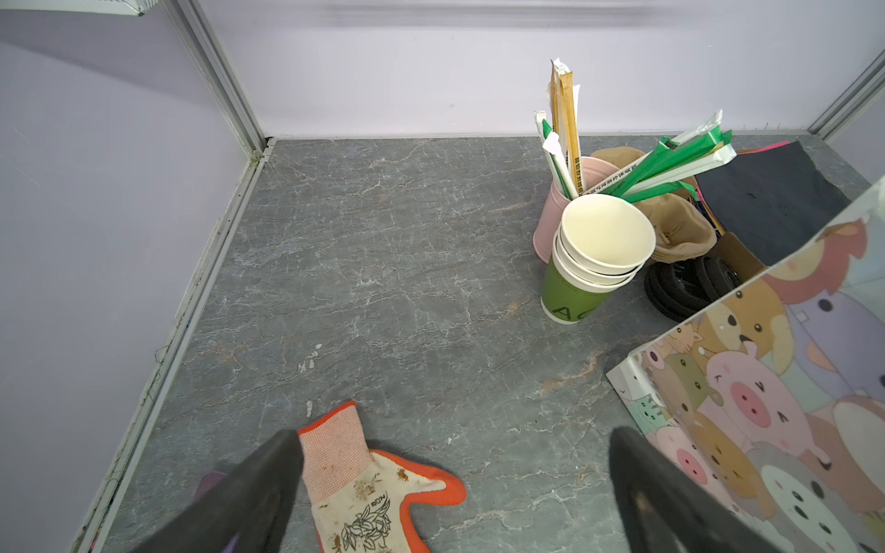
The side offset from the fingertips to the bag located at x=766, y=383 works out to 20 cm right.
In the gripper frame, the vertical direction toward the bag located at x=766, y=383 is down.
